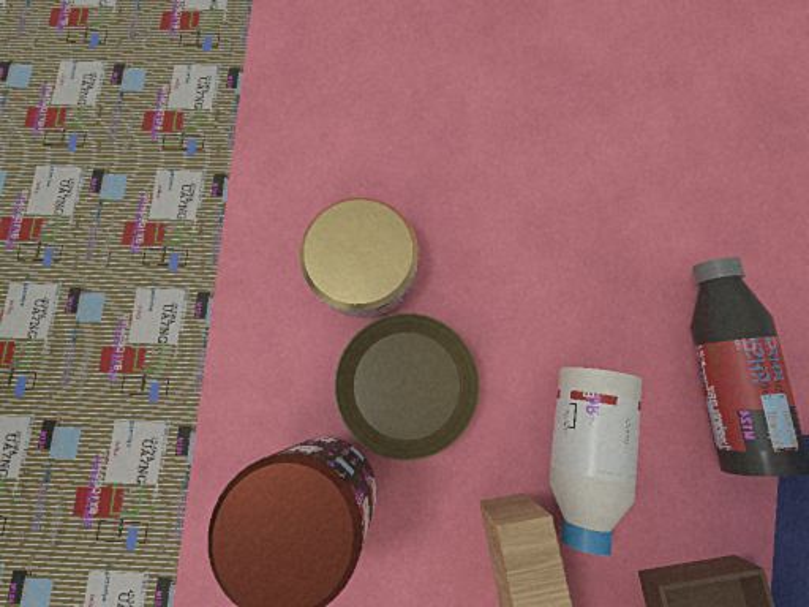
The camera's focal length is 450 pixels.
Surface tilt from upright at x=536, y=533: 90°
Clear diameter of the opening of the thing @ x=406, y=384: 100 millimeters
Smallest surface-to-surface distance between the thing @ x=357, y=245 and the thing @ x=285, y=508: 88 millimeters
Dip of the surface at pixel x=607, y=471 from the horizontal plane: 2°
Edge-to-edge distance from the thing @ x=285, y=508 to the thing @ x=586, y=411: 115 millimeters
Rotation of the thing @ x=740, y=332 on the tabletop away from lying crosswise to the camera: 85°
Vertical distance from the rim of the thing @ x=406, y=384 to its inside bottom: 14 millimeters
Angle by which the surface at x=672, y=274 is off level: 0°
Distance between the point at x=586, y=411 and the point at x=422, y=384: 112 millimeters
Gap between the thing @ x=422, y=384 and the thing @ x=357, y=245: 5 millimeters
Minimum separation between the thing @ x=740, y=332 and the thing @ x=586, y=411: 48 millimeters
